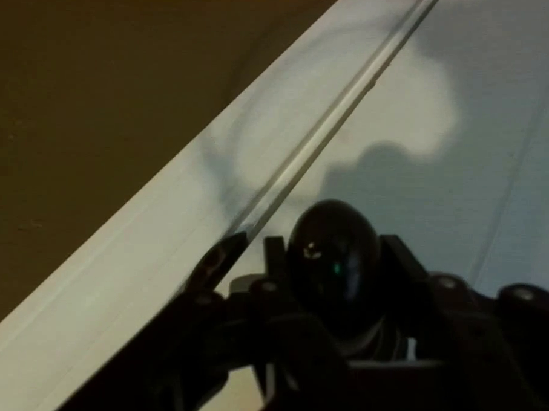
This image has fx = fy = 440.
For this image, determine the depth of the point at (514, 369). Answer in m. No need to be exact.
0.09m

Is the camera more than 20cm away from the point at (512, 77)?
Yes

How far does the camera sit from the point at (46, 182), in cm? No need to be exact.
27cm

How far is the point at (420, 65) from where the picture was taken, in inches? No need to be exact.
12in

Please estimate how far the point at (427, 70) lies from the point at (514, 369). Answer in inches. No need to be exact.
10in

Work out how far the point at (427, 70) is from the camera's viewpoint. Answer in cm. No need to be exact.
31cm

